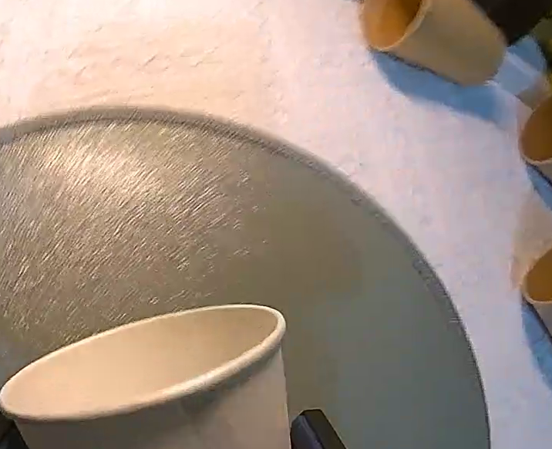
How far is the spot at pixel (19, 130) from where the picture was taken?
0.171 metres
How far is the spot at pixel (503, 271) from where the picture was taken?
0.258 metres
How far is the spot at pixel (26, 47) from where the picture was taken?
0.188 metres
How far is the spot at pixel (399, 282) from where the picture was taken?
0.216 metres
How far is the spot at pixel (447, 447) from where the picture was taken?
0.195 metres
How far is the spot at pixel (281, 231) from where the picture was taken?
0.200 metres
